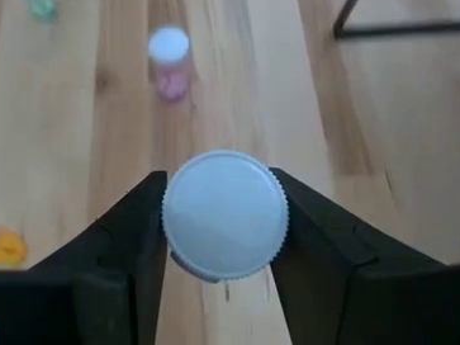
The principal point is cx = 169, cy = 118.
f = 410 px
> Camera-frame coordinates of the pink medicine bottle (x right, y down, z forward), in centimeters?
(-0.2, -4.8, 27.0)
